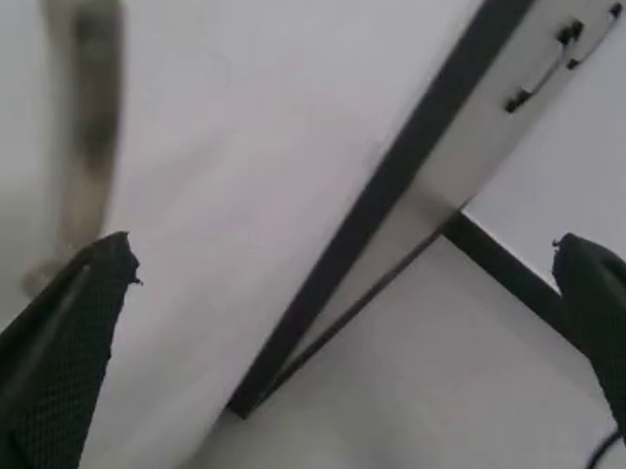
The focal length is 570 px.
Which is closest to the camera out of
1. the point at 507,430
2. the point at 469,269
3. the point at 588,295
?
the point at 588,295

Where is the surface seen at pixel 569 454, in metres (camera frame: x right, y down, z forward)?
(0.493, 0.422, 1.051)

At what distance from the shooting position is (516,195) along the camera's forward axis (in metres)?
1.10

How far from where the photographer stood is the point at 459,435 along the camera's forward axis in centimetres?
96.2

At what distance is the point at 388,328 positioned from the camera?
41.39 inches

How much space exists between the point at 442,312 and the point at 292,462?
19.15 inches

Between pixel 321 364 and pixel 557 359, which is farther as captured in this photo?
pixel 557 359

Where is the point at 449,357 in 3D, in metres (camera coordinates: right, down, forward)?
(0.261, 0.238, 1.071)

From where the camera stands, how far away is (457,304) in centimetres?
118.1

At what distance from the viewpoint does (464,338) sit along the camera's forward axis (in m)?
1.12

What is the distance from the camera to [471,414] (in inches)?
39.59

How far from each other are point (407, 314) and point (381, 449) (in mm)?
297

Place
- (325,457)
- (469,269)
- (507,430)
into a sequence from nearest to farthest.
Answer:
(325,457)
(507,430)
(469,269)

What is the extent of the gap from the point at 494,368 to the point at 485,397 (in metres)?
0.08

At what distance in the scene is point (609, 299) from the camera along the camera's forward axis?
106mm

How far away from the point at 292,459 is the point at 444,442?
291 millimetres

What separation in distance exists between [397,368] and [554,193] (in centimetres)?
44.0

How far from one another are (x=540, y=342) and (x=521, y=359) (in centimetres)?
9.5

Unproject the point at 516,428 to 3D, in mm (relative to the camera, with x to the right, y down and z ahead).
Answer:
(382, 365, 1033)

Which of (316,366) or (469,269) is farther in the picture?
(469,269)

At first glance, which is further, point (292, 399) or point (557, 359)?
point (557, 359)

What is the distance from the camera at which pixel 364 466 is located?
84.2cm

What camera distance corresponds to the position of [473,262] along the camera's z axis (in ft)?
4.25
